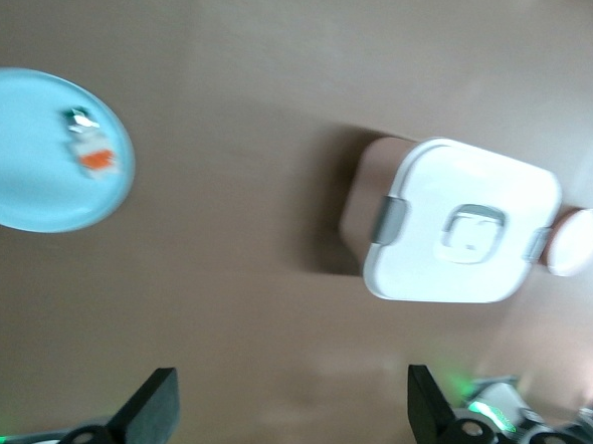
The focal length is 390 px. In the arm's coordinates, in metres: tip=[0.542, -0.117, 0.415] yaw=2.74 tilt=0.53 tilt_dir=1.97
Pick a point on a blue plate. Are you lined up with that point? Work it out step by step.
Blue plate: at (45, 193)
Where the gripper would land: (188, 150)
Gap right in the image ≈ -0.171 m
Gap up in the image ≈ -0.030 m
Image right, in the arm's axes = (cos(yaw), sin(yaw)) = (cos(2.74), sin(2.74)) = (-0.920, 0.391)
Image up, in the arm's axes = (-sin(yaw), cos(yaw)) = (-0.391, -0.920)
Move = gap right × image right + gap up × image up = -0.171 × (-0.920, 0.391) + (-0.030) × (-0.391, -0.920) = (0.169, -0.039) m
New position = tip + move = (0.542, -0.117) + (0.169, -0.039) = (0.711, -0.156) m
Distance to move = √(0.169² + (-0.039)²) = 0.173 m
Lined up (within 0.02 m)? 0.173 ≥ 0.02, so no
